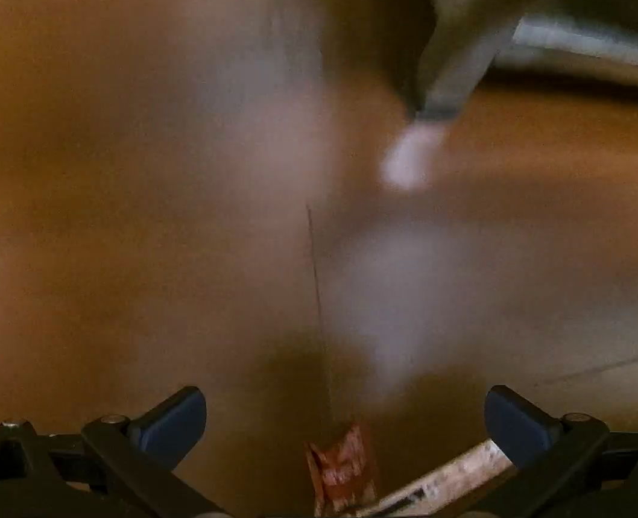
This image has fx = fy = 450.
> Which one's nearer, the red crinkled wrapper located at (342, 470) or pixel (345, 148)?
The red crinkled wrapper located at (342, 470)
